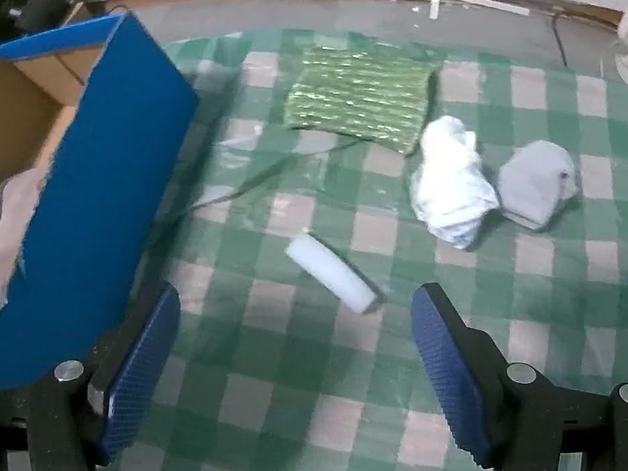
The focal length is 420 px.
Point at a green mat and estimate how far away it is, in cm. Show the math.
Position in the image: (359, 98)
Edge pixels: (297, 77), (429, 108)
Apparent span = √((429 − 297)² + (108 − 77)²) = 136 px
Actual span ≈ 10.9 cm
Distance = focal length × actual span / apparent span = 420 × 10.9 / 136 = 33.7 cm
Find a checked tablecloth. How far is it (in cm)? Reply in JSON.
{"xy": [614, 287], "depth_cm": 23.1}
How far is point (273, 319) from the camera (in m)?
0.270
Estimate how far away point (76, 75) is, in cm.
35.5
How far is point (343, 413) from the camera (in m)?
0.235
